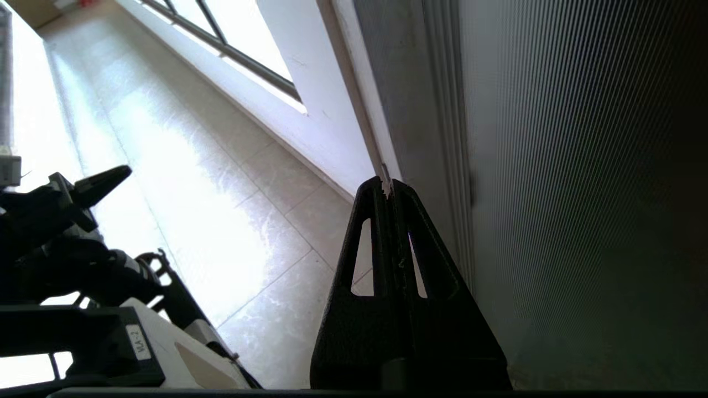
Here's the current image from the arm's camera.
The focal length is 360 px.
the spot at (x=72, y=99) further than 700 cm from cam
No
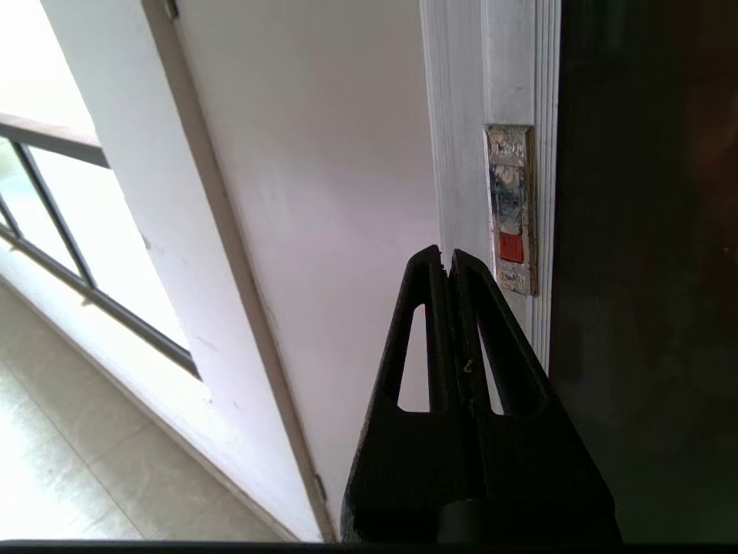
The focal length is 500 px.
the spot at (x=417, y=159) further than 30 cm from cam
Yes
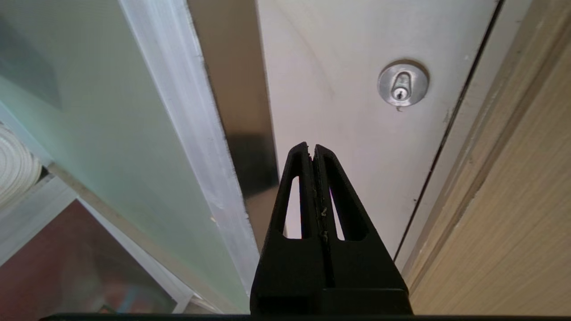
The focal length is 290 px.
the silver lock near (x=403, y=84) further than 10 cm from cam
Yes
